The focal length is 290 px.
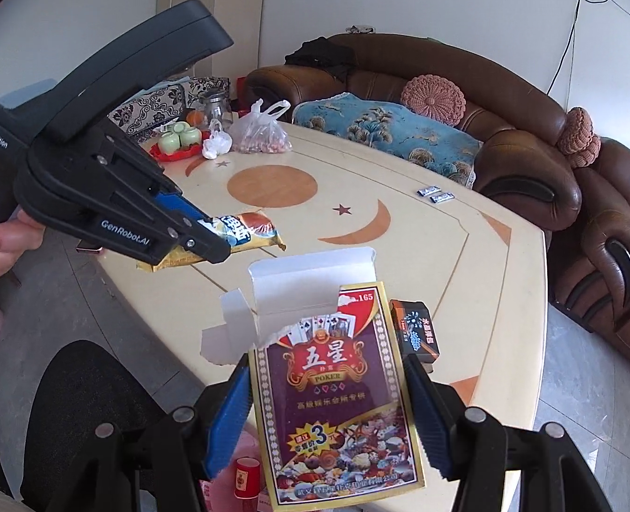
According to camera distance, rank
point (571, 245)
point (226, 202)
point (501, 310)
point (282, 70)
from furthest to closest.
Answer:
point (282, 70) > point (571, 245) > point (226, 202) > point (501, 310)

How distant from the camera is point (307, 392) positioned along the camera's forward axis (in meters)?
0.094

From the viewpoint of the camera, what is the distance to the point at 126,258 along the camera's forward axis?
1.462 feet

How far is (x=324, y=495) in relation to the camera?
75 millimetres

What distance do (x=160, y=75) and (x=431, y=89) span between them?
1665 mm

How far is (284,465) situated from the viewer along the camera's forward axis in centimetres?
8.1

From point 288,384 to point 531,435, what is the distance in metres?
0.086

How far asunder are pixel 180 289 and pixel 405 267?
36.4cm

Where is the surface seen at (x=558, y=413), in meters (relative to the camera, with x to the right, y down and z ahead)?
(0.902, 0.557, 0.652)

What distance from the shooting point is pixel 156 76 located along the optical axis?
0.274 feet

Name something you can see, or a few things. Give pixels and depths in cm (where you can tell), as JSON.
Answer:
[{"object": "black chair", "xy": [85, 401]}, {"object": "open poker card box", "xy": [337, 391], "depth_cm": 9.4}]

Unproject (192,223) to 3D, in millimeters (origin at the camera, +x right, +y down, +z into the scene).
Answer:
(-75, -21, 164)

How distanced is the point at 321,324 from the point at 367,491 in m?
0.067

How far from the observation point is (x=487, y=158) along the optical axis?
986 mm

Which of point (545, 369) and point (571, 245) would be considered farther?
point (571, 245)

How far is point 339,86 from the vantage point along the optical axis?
1622mm

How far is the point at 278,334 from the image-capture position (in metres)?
0.107

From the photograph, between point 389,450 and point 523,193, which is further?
point 523,193
